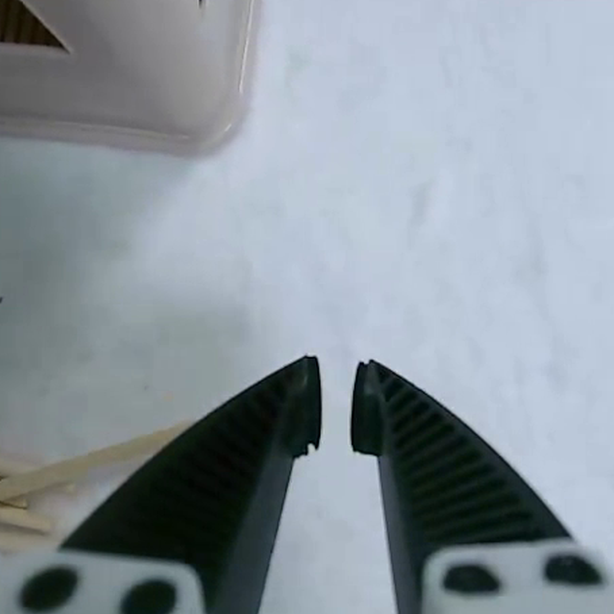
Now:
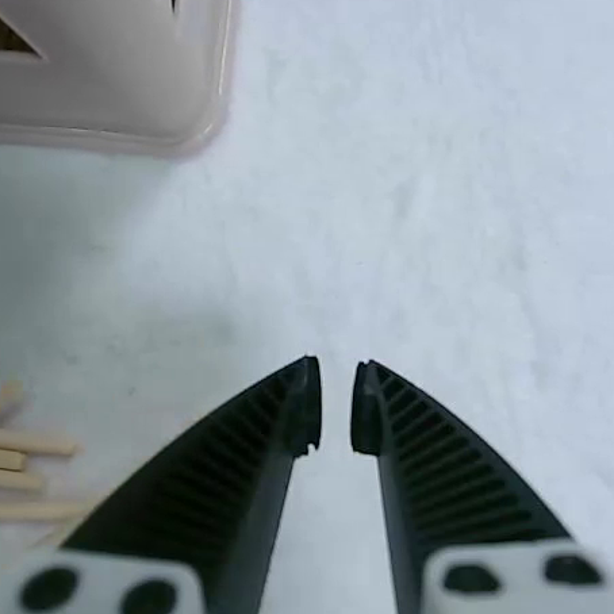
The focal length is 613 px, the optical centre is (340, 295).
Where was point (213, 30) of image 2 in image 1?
[233, 27]
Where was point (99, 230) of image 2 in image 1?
[114, 225]
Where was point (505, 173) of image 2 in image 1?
[520, 177]
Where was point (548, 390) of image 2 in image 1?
[559, 394]
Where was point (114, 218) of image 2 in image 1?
[129, 213]
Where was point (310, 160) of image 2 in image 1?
[326, 159]
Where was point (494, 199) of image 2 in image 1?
[509, 203]
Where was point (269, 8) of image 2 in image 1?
[289, 7]
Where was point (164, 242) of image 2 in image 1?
[179, 238]
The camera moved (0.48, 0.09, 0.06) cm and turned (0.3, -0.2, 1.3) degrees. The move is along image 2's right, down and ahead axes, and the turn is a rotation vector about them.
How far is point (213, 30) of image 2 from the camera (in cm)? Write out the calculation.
Match in image 1: (233, 27)
Lens distortion: small
Corrected for the turn = (233, 27) rotated by (-0.3, 0.2, -1.3) degrees = (229, 33)
Shift in x = 229 - 213 = 16 px
Pixels from centre = 229 - 340 = -111 px
Depth = (focal length * move right - pixels from centre * move ahead) / shift = (613 * 0.48 - (-111) * 0.06) / 16 = (294.24 - (-6.66)) / 16 = 300.9 / 16 = 18.8 cm
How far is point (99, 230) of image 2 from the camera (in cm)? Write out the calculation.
Match in image 1: (114, 225)
Lens distortion: small
Corrected for the turn = (114, 225) rotated by (-0.3, 0.2, -1.3) degrees = (115, 233)
Shift in x = 115 - 99 = 16 px
Pixels from centre = 115 - 340 = -225 px
Depth = (focal length * move right - pixels from centre * move ahead) / shift = (613 * 0.48 - (-225) * 0.06) / 16 = (294.24 - (-13.5)) / 16 = 307.74 / 16 = 19.2 cm
